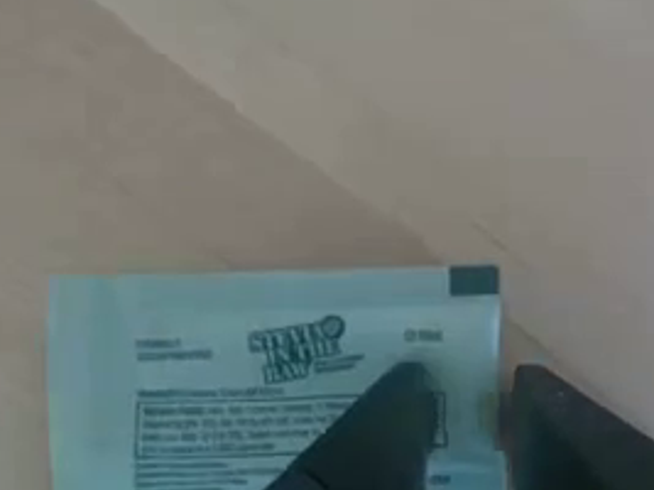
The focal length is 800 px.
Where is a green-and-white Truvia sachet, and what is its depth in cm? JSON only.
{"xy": [209, 366], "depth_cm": 10.5}
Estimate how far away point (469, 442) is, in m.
0.107
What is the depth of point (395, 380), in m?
0.099
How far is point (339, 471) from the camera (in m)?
0.074
